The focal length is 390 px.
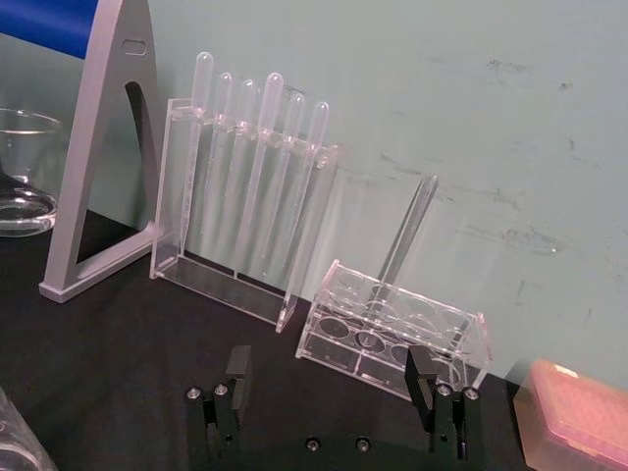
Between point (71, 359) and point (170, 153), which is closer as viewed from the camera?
point (71, 359)

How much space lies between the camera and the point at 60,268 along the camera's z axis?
337mm

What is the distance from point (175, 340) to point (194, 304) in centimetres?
5.4

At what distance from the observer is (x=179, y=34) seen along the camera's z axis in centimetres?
39.1

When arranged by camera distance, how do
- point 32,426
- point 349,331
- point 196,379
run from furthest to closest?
point 349,331, point 196,379, point 32,426

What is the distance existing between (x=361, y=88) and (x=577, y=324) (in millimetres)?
302

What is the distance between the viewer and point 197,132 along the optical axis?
0.363m

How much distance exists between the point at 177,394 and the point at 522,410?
30.3 cm

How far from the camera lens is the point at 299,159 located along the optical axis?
395mm

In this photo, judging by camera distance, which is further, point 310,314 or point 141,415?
point 310,314

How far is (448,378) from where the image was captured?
0.378m

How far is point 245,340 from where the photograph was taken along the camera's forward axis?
14.20 inches

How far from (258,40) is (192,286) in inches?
10.08

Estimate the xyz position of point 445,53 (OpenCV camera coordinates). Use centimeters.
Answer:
(11.3, -15.4, 32.3)

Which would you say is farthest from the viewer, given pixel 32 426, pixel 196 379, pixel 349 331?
pixel 349 331

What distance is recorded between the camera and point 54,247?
0.335 metres

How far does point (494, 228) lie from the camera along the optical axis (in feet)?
1.177

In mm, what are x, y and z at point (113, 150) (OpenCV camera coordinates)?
(-240, -103, 465)

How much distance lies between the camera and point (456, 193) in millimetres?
359

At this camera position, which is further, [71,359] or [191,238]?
[191,238]

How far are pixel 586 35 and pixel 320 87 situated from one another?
0.214 meters

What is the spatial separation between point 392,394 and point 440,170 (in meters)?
0.209

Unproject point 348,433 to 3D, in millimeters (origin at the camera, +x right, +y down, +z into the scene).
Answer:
(29, 154, 299)
